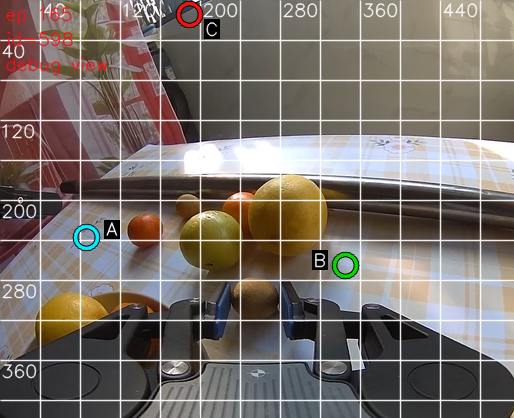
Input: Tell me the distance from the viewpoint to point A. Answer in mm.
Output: approx. 327 millimetres
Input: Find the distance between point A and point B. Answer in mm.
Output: approx. 340 millimetres
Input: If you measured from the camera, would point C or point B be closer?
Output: point B
